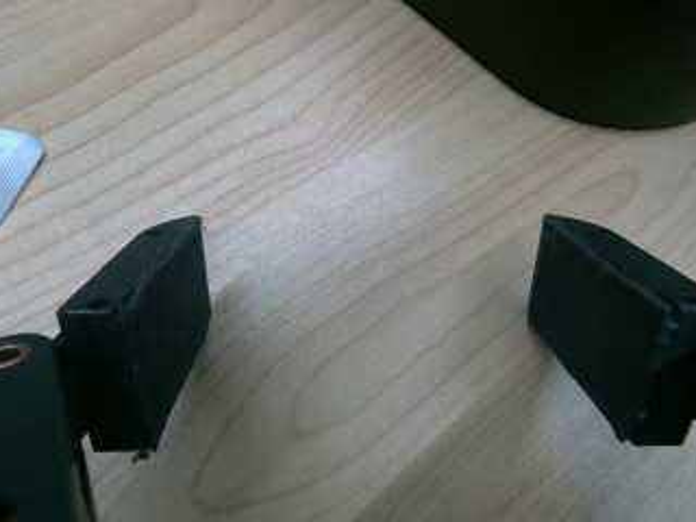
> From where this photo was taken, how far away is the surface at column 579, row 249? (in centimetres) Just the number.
7.9
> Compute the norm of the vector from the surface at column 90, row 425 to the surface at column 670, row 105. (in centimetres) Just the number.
14.2
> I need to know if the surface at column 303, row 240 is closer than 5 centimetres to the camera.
no
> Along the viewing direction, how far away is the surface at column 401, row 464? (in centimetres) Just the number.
9.0
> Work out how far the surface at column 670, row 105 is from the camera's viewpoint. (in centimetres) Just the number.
11.8
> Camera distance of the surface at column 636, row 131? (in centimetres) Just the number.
12.6
